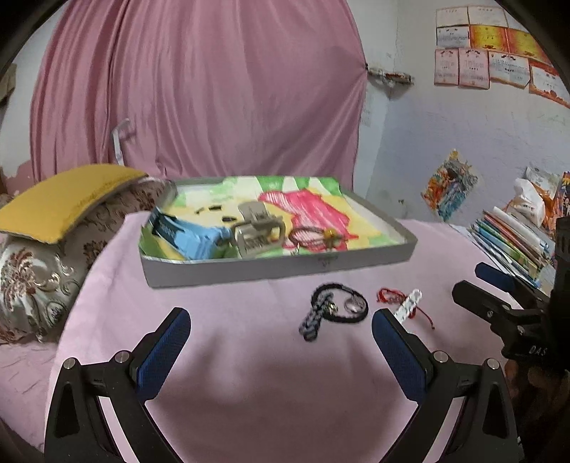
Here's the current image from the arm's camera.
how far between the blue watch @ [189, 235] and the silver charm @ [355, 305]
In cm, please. 16.7 cm.
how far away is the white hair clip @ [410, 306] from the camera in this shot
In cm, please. 20.0 cm.
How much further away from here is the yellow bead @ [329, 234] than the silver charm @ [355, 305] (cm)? 7.4 cm.
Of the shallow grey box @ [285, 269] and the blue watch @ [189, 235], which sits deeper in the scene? The shallow grey box.
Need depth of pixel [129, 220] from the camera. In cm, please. 27.8 cm.
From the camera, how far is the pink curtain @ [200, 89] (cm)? 93.1 cm.
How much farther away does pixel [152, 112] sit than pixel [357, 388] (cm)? 80.5 cm.
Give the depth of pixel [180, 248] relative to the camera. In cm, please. 17.9 cm.
